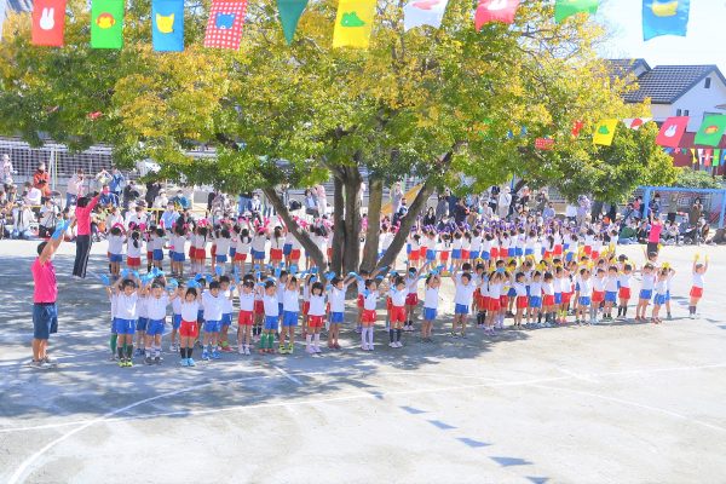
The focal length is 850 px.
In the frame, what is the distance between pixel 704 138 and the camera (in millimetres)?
25781

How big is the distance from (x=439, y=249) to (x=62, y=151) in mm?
13898

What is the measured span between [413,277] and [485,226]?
975cm

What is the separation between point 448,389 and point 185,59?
742 centimetres

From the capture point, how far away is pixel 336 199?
20484 mm

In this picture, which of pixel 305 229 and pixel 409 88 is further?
pixel 305 229

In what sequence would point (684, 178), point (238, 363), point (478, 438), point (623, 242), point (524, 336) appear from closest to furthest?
point (478, 438)
point (238, 363)
point (524, 336)
point (623, 242)
point (684, 178)

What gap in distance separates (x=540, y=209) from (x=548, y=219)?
13.5 feet

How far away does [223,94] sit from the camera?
15.9 m

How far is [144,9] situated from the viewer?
16.8 m

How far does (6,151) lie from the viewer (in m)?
30.3

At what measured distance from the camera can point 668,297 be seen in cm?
2052

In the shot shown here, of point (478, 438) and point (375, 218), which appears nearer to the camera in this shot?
point (478, 438)

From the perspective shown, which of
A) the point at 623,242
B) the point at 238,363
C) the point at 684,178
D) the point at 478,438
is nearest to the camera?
the point at 478,438

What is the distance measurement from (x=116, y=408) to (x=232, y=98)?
7243 millimetres

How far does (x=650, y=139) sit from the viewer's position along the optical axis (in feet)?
116

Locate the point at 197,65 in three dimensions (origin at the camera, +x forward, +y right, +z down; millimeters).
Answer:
(15453, -2993, -3191)

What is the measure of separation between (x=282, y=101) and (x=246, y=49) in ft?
4.01

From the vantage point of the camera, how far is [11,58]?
58.8 ft

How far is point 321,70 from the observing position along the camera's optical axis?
16438 millimetres

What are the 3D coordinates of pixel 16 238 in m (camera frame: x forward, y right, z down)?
(25.33, -10.30, -0.09)

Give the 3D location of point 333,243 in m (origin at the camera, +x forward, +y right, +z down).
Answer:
(20.48, -0.71, 0.04)
